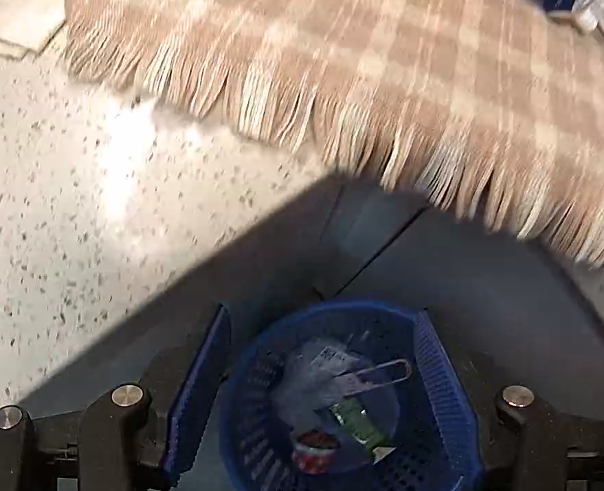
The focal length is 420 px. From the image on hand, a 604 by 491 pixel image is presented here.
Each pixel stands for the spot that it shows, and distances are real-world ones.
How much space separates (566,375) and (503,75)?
250 mm

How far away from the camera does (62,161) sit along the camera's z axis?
0.148 m

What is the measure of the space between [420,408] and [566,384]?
24.7 cm

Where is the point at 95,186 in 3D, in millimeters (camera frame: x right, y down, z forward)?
(-78, -21, 146)

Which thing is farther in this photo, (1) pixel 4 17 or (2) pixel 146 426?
(1) pixel 4 17

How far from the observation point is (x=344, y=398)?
0.552 m

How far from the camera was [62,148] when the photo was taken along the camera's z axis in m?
0.149

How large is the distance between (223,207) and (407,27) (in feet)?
0.373

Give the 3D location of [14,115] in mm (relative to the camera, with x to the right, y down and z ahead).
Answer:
(-130, -55, 151)

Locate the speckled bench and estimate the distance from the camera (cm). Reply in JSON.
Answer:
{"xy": [9, 200], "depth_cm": 14.2}

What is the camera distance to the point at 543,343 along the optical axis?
287 millimetres

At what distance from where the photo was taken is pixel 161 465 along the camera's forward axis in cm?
6.7

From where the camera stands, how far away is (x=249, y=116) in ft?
0.495

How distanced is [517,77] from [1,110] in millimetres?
238

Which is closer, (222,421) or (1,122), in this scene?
(1,122)

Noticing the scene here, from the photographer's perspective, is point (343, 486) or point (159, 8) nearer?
point (159, 8)

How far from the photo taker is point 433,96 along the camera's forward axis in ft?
0.490

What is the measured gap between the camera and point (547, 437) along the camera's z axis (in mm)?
63
